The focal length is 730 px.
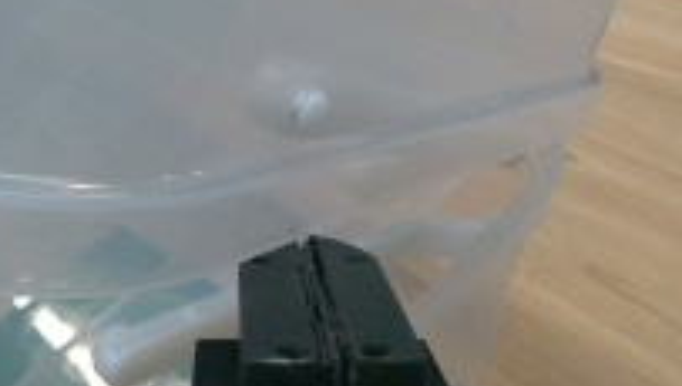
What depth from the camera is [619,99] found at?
37.6 cm

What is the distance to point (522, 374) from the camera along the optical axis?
26.9 centimetres

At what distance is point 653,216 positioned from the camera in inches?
12.66

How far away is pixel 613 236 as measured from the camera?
314mm

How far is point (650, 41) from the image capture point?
1.342 ft

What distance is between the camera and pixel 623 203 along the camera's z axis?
32.7cm

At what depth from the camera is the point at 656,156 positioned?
348 mm
